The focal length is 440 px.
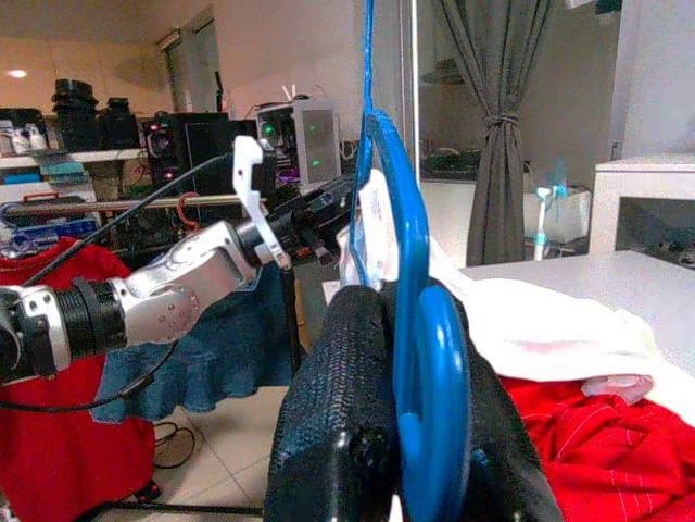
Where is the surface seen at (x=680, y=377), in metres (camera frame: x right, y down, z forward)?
(0.382, 0.137, 0.495)

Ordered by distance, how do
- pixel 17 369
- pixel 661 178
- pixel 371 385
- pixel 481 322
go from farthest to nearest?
pixel 661 178
pixel 481 322
pixel 17 369
pixel 371 385

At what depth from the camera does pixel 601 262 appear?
3.003 feet

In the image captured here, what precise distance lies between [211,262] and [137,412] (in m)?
0.772

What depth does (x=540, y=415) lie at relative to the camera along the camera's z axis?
350 millimetres

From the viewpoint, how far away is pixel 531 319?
0.449 m

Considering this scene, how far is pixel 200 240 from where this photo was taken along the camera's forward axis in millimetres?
398

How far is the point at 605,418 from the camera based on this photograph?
32.8cm

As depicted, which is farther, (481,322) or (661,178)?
(661,178)

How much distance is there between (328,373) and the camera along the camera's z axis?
0.208 ft

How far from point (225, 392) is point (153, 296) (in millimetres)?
752

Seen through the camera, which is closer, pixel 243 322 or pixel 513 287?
pixel 513 287

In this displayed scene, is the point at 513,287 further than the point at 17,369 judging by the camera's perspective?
Yes

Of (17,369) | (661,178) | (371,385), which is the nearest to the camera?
(371,385)

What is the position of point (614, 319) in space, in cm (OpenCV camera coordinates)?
(28.1, 6.5, 45.3)

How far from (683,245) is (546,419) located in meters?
1.091

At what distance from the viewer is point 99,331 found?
1.141 feet

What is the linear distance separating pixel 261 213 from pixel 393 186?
0.987ft

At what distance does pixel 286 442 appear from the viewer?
6.0 cm

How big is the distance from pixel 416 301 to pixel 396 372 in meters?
0.013

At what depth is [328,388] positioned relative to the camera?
61mm

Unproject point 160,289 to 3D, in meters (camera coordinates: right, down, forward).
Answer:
(-0.157, 0.028, 0.370)

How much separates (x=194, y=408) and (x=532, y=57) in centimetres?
145.9
